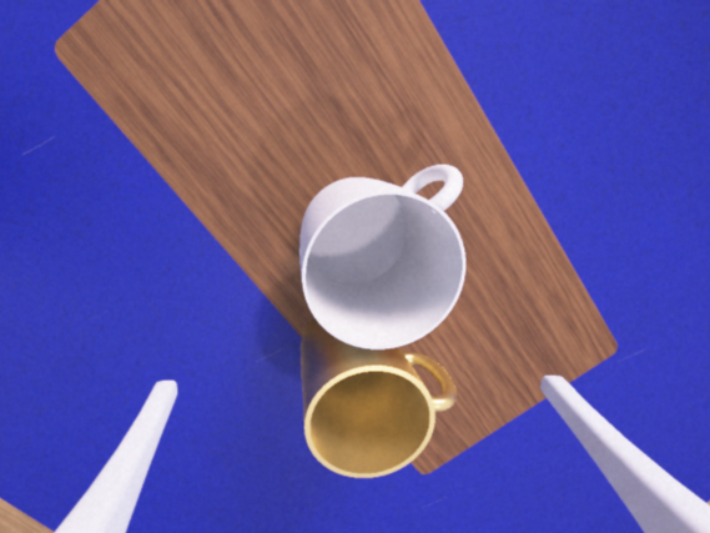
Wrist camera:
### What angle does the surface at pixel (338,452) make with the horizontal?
About 89°.

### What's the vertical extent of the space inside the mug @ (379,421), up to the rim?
About 11 cm.

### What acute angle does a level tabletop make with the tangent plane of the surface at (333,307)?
About 87°.

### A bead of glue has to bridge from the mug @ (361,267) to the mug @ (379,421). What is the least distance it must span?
About 1 cm.

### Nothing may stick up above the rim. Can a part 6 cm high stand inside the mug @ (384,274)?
Yes.

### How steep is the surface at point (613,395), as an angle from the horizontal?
About 0°.

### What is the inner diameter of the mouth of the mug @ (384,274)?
About 9 cm.

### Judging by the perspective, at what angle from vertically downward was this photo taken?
About 19°.

